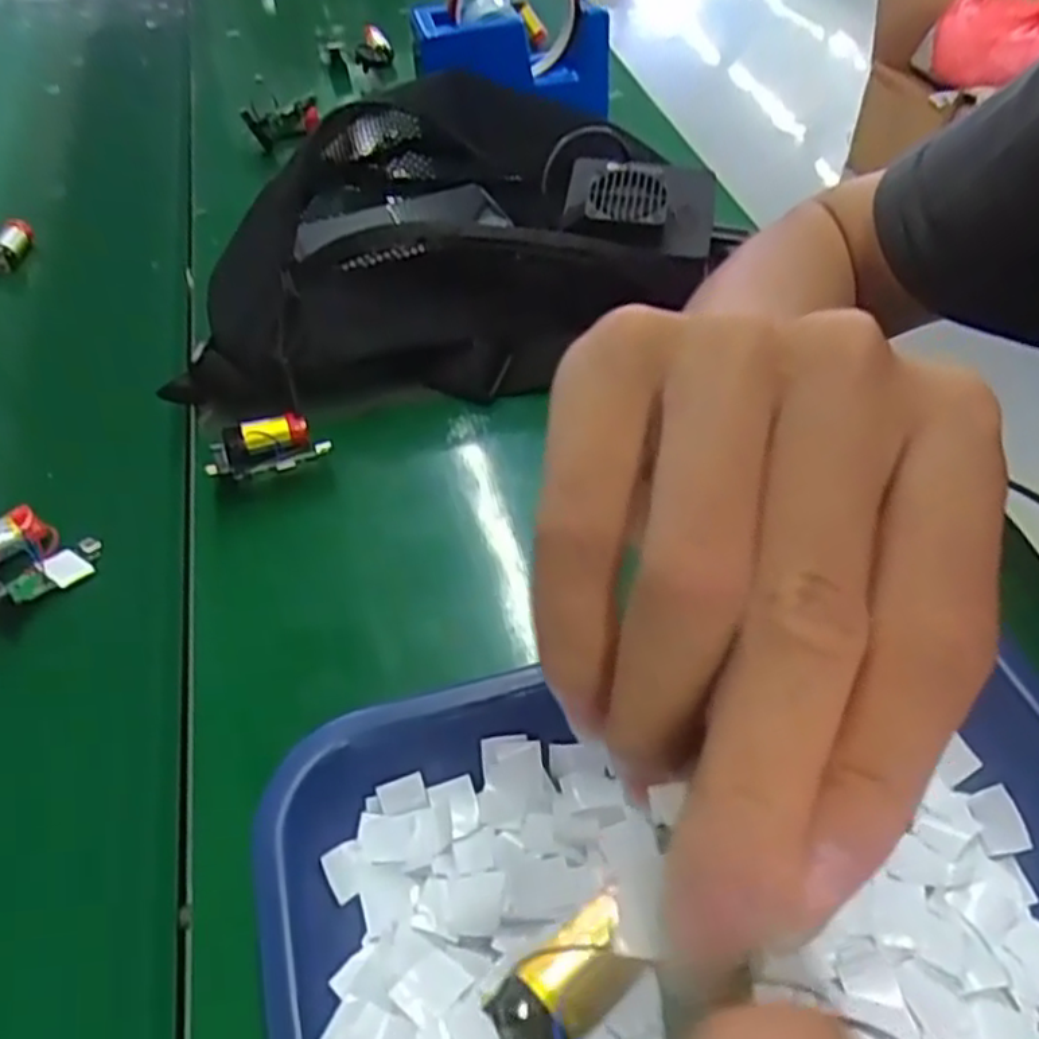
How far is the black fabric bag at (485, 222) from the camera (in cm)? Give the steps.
Opposite edges: (214, 267), (745, 233)
Real span ≈ 28.4 cm
Apparent span = √((745 - 214)² + (267 - 233)²) = 532 px
Focal length ≈ 860 px
Depth = focal length · real span / apparent span = 860 · 28.4 / 532 = 45.9 cm
